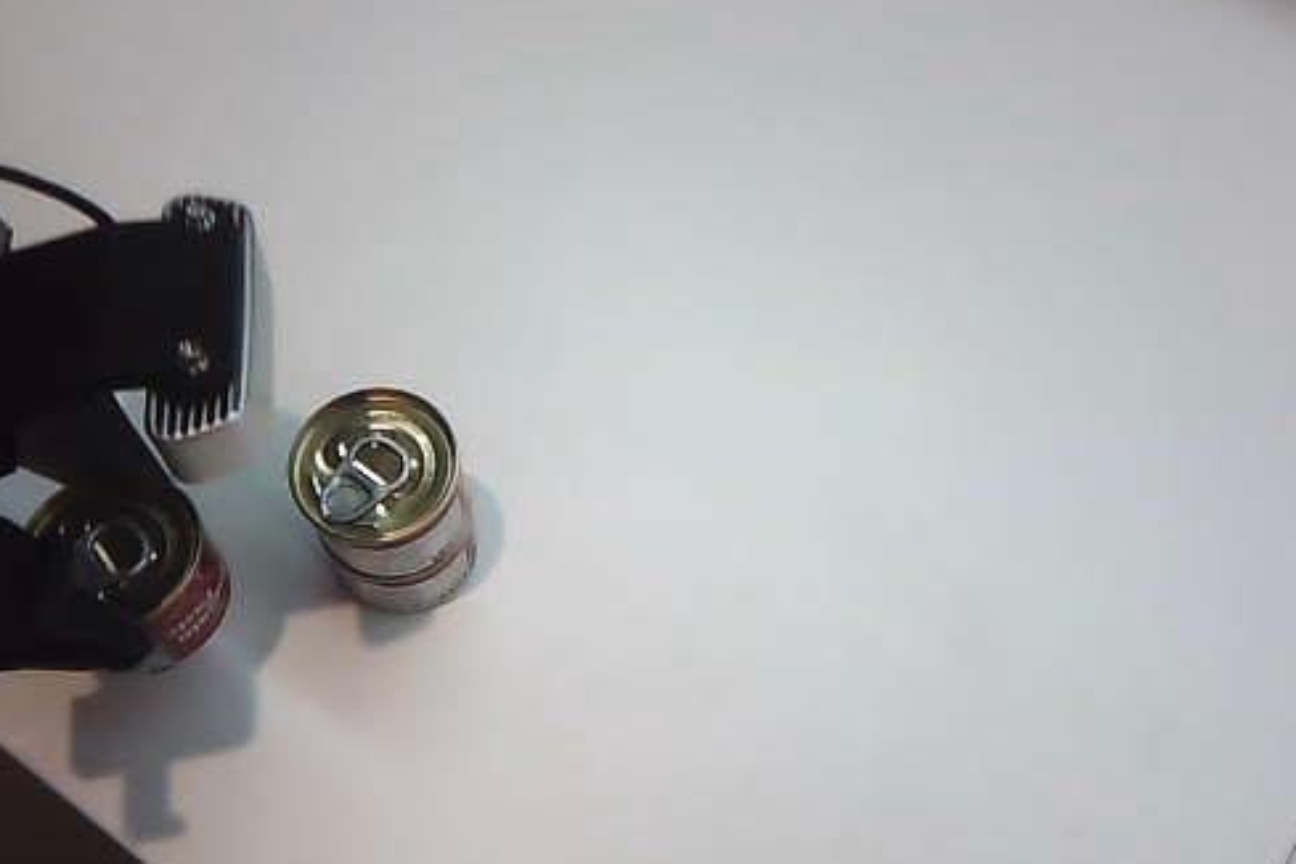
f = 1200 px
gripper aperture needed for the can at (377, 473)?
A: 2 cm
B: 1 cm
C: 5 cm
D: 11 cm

C

